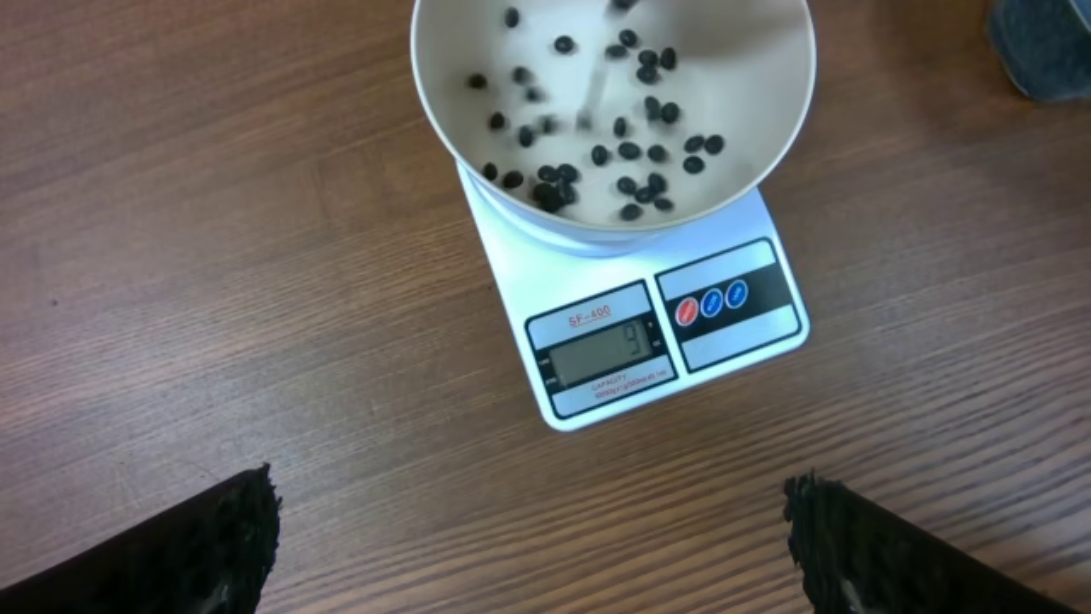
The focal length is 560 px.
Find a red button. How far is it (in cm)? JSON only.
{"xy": [687, 307], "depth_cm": 29.3}
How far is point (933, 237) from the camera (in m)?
0.324
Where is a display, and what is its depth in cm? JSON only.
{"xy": [611, 348], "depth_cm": 28.9}
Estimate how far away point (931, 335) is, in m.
0.314
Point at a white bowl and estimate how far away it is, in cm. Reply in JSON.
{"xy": [740, 84], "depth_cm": 26.6}
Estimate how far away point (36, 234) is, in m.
0.311
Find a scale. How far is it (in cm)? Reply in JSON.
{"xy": [645, 321], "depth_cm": 29.1}
